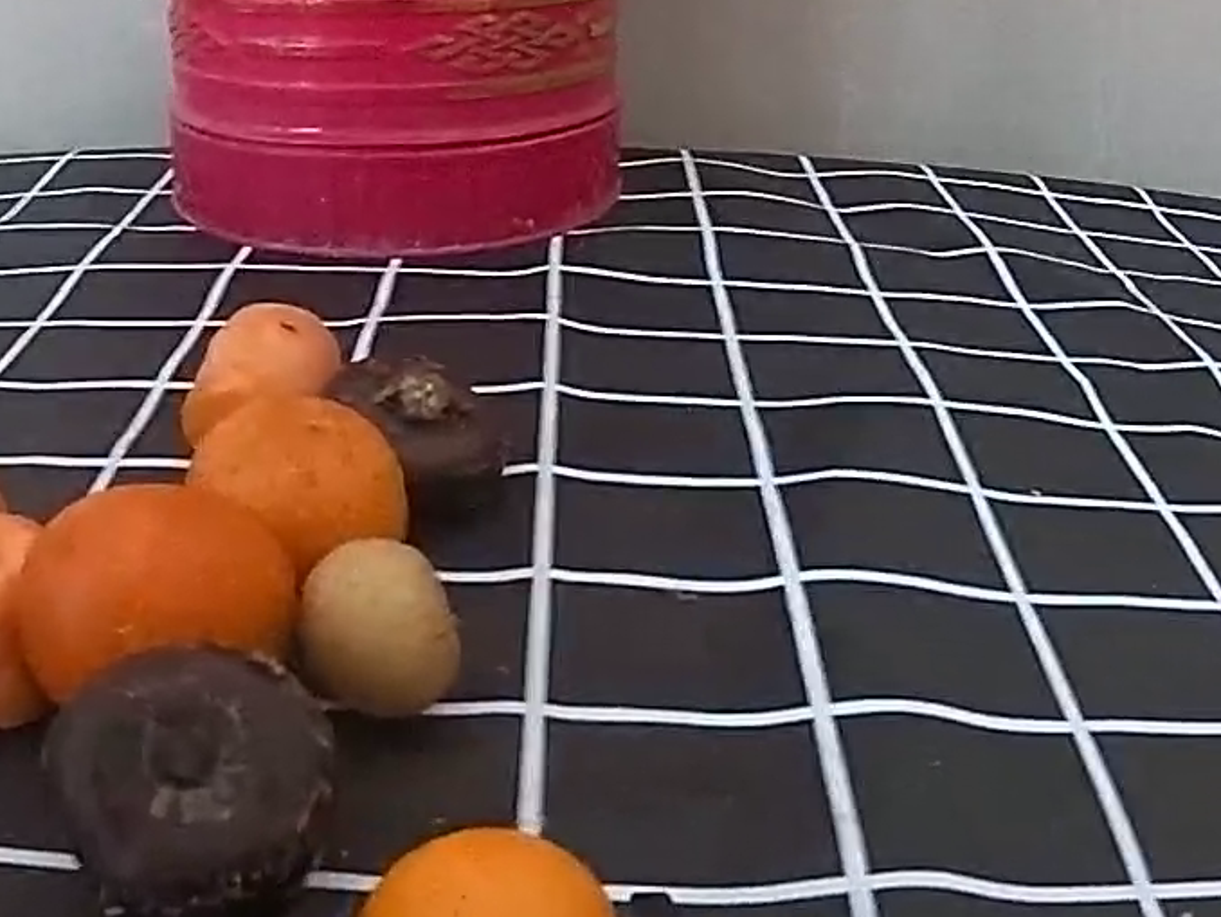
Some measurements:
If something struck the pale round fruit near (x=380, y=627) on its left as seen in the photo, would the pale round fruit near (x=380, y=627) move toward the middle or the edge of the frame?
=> The middle
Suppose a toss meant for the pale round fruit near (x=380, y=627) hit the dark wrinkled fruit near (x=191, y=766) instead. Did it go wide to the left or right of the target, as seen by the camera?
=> Left
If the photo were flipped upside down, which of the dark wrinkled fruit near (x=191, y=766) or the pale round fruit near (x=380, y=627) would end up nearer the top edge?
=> The dark wrinkled fruit
